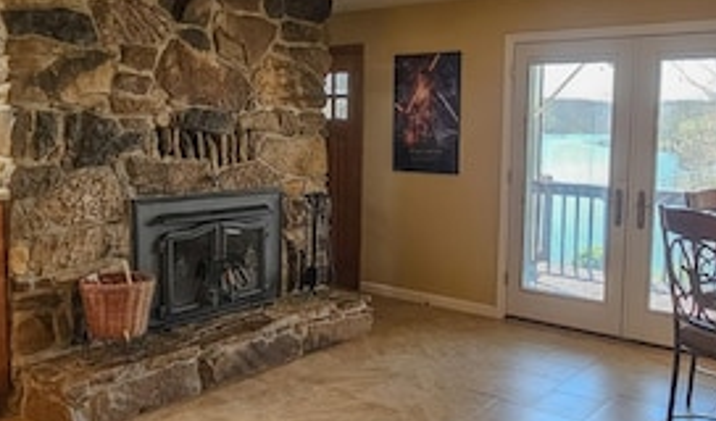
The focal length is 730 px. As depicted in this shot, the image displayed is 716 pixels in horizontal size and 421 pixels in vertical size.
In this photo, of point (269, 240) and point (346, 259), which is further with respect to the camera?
point (346, 259)

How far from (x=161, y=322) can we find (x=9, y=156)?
112 cm

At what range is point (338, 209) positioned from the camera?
601cm

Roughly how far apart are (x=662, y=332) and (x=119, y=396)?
10.2 feet

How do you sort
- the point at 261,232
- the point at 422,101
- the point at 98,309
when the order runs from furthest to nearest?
the point at 422,101 → the point at 261,232 → the point at 98,309

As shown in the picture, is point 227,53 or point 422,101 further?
point 422,101

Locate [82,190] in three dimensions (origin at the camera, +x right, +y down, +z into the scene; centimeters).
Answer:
(-132, -10, 359)

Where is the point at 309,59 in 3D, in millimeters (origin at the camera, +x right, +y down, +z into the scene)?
(-299, -958, 4605)

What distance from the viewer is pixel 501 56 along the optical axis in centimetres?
492

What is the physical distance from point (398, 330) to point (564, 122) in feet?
5.73

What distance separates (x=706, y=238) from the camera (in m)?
2.65

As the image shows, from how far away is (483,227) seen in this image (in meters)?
5.16

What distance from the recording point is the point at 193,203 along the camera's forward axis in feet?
13.2

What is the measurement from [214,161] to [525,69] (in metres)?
2.15

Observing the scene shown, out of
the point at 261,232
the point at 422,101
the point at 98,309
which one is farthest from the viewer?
the point at 422,101

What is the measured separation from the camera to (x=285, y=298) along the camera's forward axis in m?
4.58

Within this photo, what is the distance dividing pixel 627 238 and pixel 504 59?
144 centimetres

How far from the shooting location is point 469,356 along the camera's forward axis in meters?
4.30

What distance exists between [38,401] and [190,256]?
1041mm

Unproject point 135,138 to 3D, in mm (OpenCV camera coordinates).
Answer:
(-1117, -371, 3752)

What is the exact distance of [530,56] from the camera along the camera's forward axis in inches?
189

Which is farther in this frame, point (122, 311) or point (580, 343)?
point (580, 343)

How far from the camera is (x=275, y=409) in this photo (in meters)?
3.52
